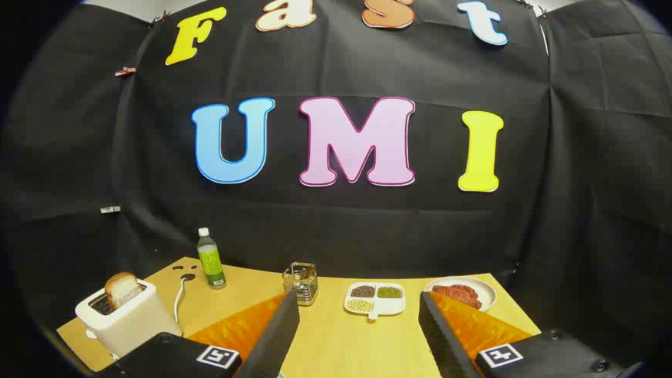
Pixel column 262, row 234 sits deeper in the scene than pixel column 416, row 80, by five inches.
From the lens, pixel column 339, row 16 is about twenty-seven inches away.
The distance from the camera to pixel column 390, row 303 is twenty-two inches.
